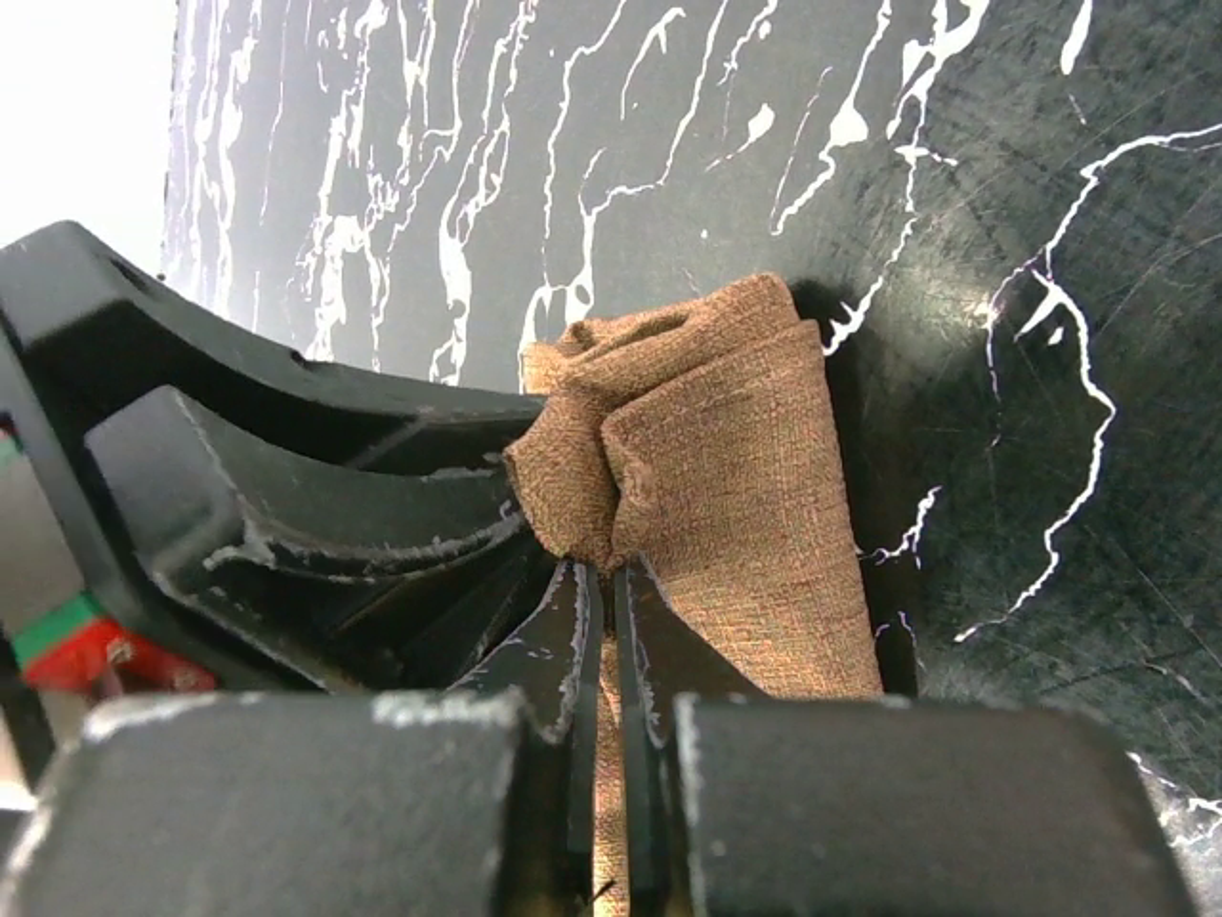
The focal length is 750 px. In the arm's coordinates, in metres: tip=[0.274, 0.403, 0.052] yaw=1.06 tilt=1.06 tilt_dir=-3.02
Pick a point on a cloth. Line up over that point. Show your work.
Cloth: at (680, 447)
Spot straight below the gripper: (609, 564)
Offset right in the image ≈ 0.018 m
Offset up in the image ≈ 0.024 m
Image right, in the arm's axes = (cos(yaw), sin(yaw)) = (cos(1.06), sin(1.06)) = (0.489, 0.872)
Image up, in the arm's axes = (-sin(yaw), cos(yaw)) = (-0.872, 0.489)
Move = offset right · image right + offset up · image up = 0.018 · (0.489, 0.872) + 0.024 · (-0.872, 0.489) = (-0.012, 0.027) m
Goal = tip + move = (0.274, 0.403) + (-0.012, 0.027) = (0.262, 0.430) m
Length of the move = √((-0.012)² + 0.027²) = 0.030 m
Lined up already (within 0.02 m)? 0.030 ≥ 0.02, so no
